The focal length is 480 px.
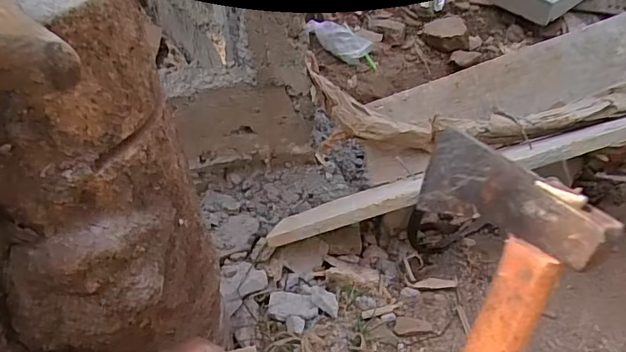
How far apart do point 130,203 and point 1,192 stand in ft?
0.280

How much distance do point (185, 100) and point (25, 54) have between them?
0.630 meters

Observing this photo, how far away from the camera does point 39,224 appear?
0.328 m

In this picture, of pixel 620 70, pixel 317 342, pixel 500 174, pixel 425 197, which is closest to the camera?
pixel 500 174

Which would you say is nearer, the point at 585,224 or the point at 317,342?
the point at 585,224

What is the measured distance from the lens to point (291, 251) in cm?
81.6

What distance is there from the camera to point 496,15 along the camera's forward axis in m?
1.543

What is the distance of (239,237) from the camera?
0.820m

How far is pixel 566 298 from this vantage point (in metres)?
0.758

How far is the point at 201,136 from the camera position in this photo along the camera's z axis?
857 millimetres

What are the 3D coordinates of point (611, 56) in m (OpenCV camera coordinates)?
(0.539, -0.216, 0.865)

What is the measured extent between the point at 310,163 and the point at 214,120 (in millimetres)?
219

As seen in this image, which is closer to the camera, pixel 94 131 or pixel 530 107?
pixel 94 131

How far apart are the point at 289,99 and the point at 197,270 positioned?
415 millimetres

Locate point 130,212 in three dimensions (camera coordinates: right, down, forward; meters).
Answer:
(-0.143, 0.029, 0.374)

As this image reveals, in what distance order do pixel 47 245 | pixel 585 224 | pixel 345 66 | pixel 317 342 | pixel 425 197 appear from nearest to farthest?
pixel 585 224 < pixel 425 197 < pixel 47 245 < pixel 317 342 < pixel 345 66

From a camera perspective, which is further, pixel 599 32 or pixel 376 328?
pixel 599 32

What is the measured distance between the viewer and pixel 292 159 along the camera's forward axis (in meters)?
0.950

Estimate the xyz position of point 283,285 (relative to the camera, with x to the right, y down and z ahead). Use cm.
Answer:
(-4.8, 17.5, 76.5)

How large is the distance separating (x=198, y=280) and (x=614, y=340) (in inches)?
24.15

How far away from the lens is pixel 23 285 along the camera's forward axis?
339 mm

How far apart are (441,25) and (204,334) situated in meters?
1.239

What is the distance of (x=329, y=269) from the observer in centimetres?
79.4
